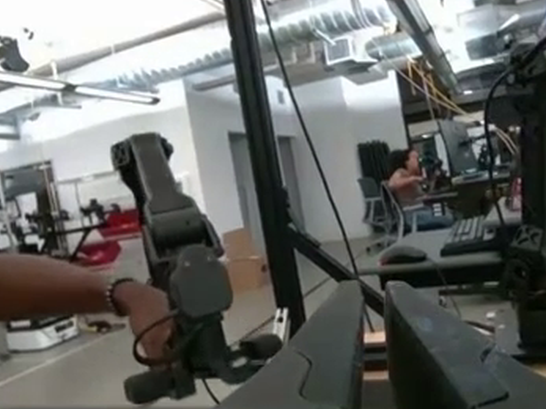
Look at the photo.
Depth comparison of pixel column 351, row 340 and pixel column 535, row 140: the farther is pixel column 535, row 140.
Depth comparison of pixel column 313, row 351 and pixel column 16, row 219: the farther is pixel column 16, row 219.
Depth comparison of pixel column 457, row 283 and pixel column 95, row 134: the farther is pixel column 95, row 134.
